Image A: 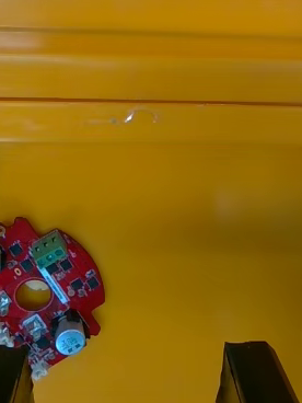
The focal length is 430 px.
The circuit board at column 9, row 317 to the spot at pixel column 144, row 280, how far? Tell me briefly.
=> Somewhere around 7.8 centimeters.
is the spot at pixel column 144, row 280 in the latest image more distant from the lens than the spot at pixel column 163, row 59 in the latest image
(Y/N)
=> Y
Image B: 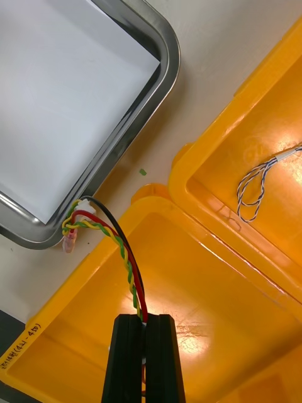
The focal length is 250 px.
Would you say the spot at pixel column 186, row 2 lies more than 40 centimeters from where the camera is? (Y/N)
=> N
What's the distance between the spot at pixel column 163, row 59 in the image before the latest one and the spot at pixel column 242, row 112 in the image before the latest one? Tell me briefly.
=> About 3.4 centimeters apart.
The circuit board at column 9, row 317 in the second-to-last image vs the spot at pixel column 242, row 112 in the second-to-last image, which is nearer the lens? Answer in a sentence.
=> The spot at pixel column 242, row 112 in the second-to-last image is closer.
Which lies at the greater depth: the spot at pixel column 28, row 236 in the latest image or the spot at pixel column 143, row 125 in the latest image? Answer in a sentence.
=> It's the spot at pixel column 28, row 236 in the latest image.
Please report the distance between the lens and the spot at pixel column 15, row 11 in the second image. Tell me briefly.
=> Approximately 21.9 centimeters.
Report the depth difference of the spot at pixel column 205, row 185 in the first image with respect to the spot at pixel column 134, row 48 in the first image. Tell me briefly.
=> 7.3 centimeters.
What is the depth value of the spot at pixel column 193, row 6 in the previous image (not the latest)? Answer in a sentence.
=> That's 19.4 centimeters.
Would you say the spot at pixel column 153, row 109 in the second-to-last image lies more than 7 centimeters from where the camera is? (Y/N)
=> Y
